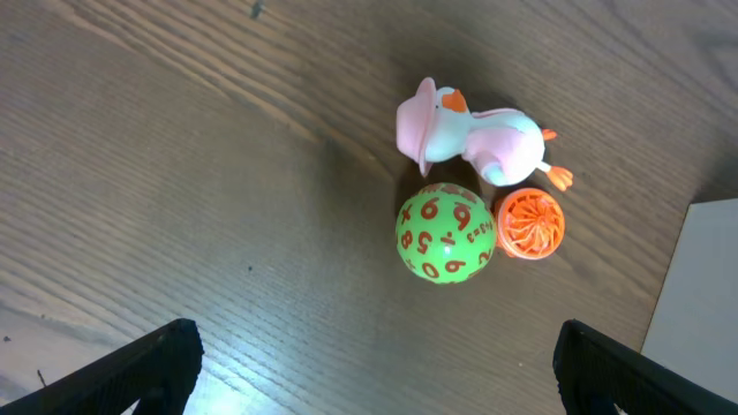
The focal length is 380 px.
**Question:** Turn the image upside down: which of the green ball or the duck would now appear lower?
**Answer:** The duck

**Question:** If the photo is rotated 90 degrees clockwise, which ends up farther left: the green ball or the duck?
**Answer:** The green ball

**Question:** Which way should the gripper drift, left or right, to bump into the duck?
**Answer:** Right

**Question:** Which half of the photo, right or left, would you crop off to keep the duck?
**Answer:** Left

